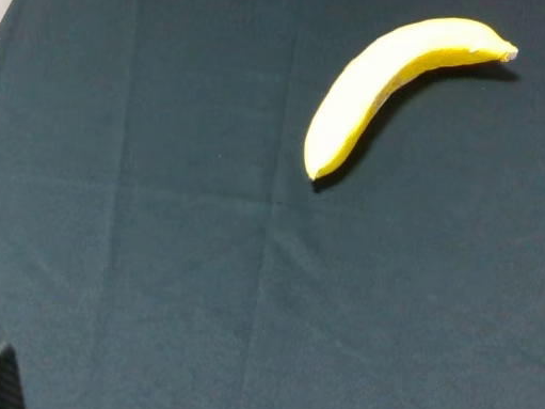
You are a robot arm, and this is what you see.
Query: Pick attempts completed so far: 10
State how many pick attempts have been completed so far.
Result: 10 pick attempts have been completed so far.
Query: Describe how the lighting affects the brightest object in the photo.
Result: Overexposed, with washed-out highlights
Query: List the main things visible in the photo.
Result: A banana and a dark cloth
Query: Estimate the distance between the camera and the spot at 432,398. (in centimetres)
Result: 35.9 cm
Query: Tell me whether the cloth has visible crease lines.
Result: Yes, the cloth has visible crease lines.
Query: How far from the banana seen at 390,79 is the spot at 176,281? (in centimetres)
Result: 19.9 cm
